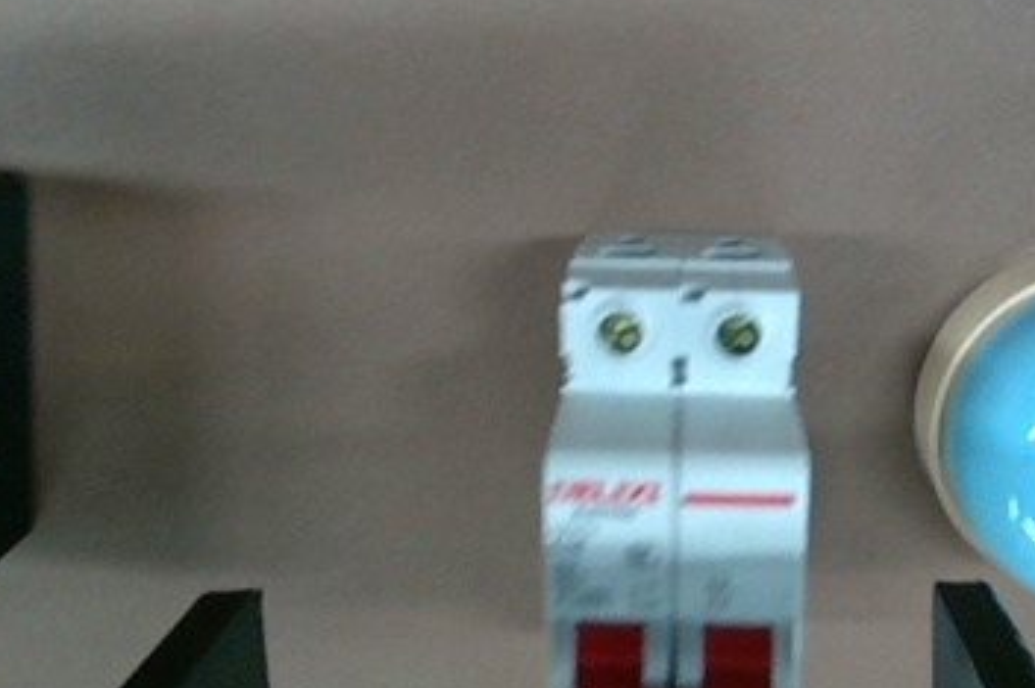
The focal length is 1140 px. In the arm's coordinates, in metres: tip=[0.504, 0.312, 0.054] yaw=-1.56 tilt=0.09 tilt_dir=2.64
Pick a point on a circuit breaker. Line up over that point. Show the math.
Circuit breaker: pixel (674, 498)
Where the gripper would land: (599, 606)
Error right in the image ≈ 0.012 m
Error up in the image ≈ 0.020 m
Image right, in the arm's axes = (cos(yaw), sin(yaw)) = (cos(-1.56), sin(-1.56)) = (0.011, -1.000)
Image up, in the arm's axes = (-sin(yaw), cos(yaw)) = (1.000, 0.011)
Move = error right × image right + error up × image up = 0.012 × (0.011, -1.000) + 0.020 × (1.000, 0.011) = (0.020, -0.012) m
Target = tip + move = (0.504, 0.312) + (0.020, -0.012) = (0.524, 0.300) m
Length of the move = √(0.020² + (-0.012)²) = 0.023 m
Lined up already (within 0.02 m)? 0.023 ≥ 0.02, so no
